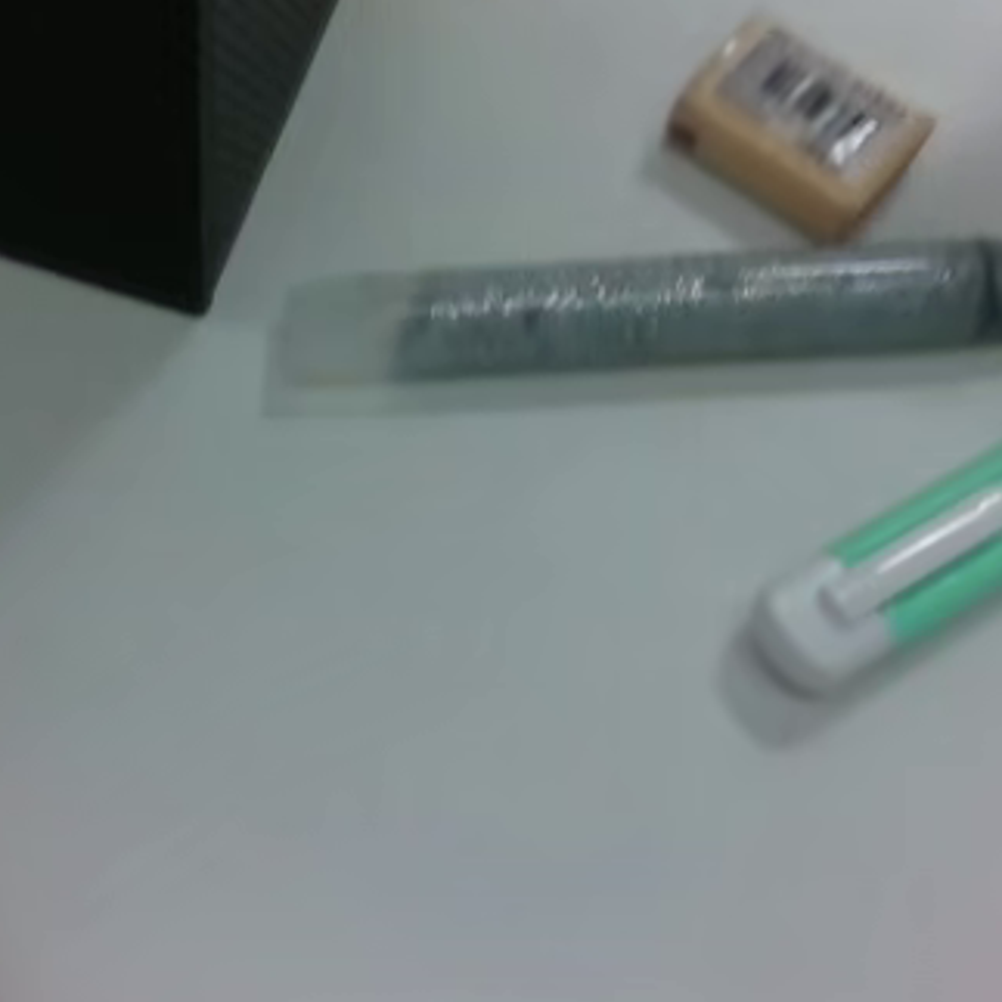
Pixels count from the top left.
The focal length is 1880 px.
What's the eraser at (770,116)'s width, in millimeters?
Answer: 32 mm
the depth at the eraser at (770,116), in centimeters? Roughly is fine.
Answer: 28 cm
